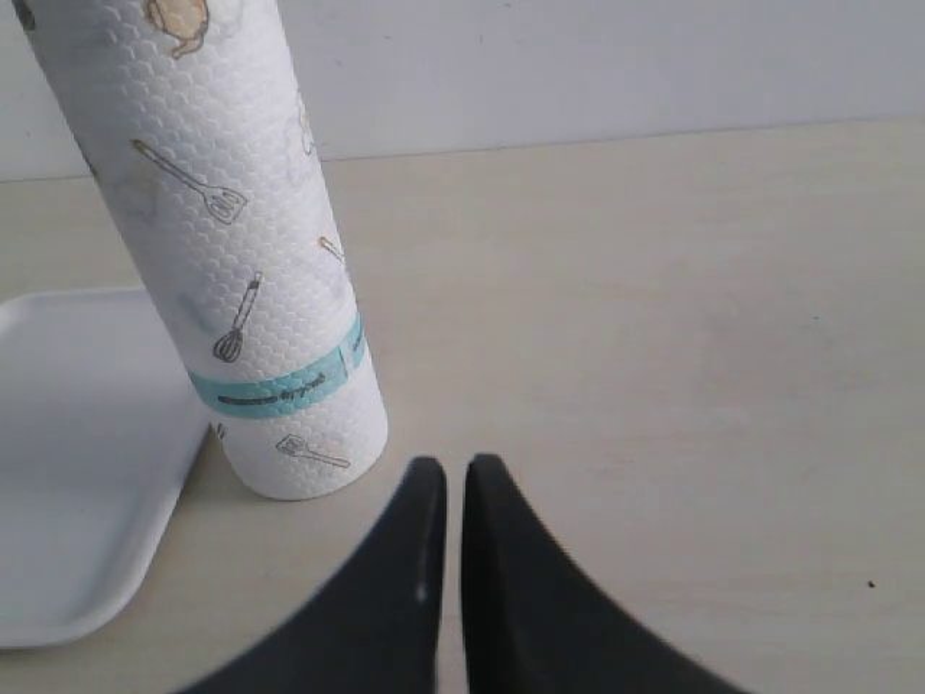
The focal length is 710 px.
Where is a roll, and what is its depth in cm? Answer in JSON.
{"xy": [178, 94], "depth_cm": 22.6}
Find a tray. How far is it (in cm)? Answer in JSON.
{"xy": [104, 420], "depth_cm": 40.4}
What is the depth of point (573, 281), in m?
0.47
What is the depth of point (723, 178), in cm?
57.4
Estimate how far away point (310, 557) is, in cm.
31.8
